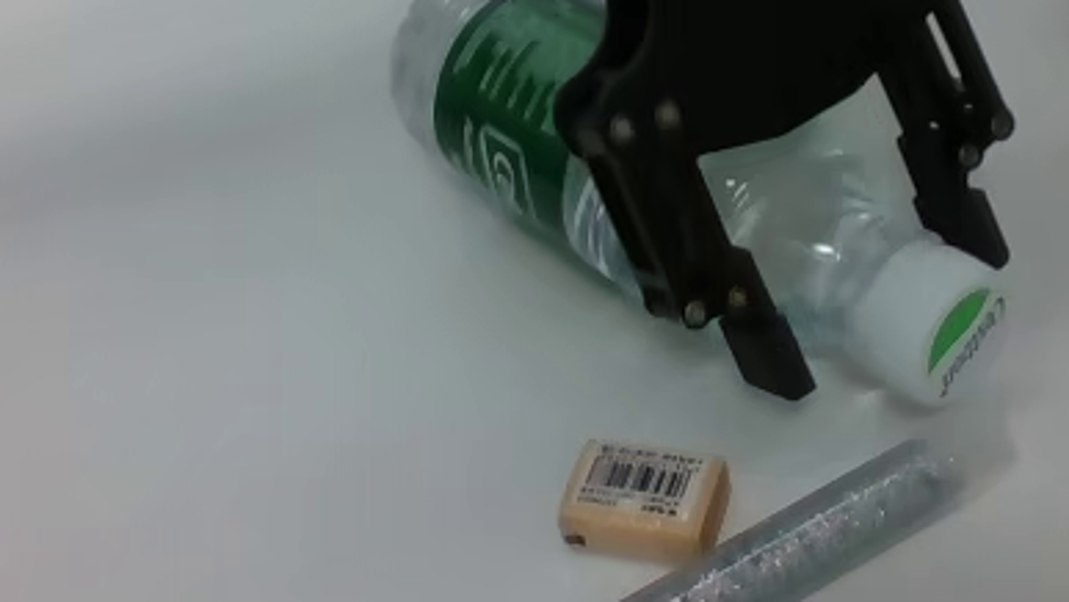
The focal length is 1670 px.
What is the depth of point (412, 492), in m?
0.376
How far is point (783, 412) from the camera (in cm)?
37.5
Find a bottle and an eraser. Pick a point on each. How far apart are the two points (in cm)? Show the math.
Bottle: at (871, 294), depth ~ 34.1 cm
Eraser: at (633, 501), depth ~ 34.8 cm
Offset in the image plane ~ 6.5 cm
Depth offset = 34.8 - 34.1 = 0.7 cm
Distance = sqrt(offset in the image plane**2 + depth offset**2) = sqrt(6.5**2 + 0.7**2) = 6.5 cm
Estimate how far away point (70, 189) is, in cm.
49.4
